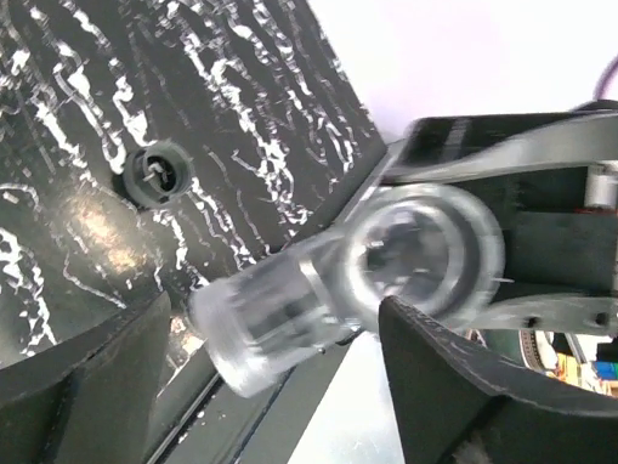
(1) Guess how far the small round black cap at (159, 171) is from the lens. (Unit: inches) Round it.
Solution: The camera is 18 inches from the small round black cap at (159, 171).
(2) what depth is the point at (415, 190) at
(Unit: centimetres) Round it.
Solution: About 20 centimetres from the camera.
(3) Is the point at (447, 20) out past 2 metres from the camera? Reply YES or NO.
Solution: NO
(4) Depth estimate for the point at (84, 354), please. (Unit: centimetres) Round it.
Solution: Its depth is about 9 centimetres.
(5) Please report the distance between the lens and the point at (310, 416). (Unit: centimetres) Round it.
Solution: Close to 52 centimetres.
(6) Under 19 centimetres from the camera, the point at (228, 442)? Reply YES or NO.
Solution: NO
